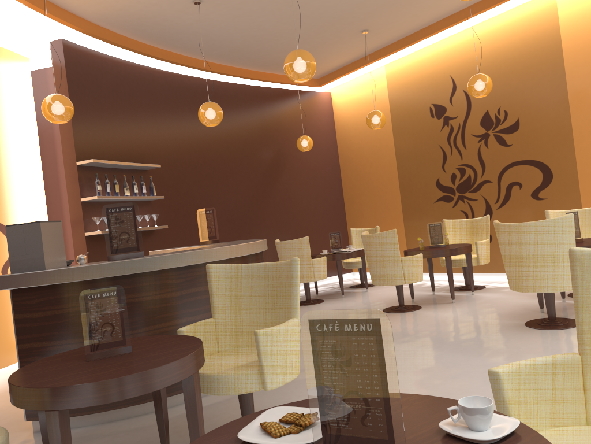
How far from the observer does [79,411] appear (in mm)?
3478

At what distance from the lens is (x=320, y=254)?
26.4 ft

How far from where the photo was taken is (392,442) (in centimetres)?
103

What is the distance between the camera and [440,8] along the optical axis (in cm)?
726

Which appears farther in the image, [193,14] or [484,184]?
[484,184]

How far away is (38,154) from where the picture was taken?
22.0 feet

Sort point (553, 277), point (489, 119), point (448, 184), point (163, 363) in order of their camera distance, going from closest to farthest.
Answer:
point (163, 363) → point (553, 277) → point (489, 119) → point (448, 184)

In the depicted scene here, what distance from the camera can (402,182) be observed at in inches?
361

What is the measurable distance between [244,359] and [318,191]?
288 inches

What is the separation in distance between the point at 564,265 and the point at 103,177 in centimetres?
539

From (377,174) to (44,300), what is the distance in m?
7.12

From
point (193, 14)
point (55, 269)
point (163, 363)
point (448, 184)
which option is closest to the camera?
point (163, 363)

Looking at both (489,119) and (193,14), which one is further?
(489,119)

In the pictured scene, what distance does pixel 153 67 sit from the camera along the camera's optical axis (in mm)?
7910

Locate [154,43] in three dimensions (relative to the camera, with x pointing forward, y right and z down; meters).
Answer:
(7.27, -2.00, -2.54)

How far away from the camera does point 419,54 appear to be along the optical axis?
862cm

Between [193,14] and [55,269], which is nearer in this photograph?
[55,269]

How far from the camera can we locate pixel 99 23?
644 cm

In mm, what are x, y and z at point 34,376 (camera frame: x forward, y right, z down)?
(2254, -1148, 678)

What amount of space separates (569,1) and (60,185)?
7242 millimetres

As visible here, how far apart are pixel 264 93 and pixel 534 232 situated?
615 cm

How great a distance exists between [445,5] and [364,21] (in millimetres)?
1132

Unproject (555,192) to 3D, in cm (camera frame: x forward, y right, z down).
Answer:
(700, 356, -41)
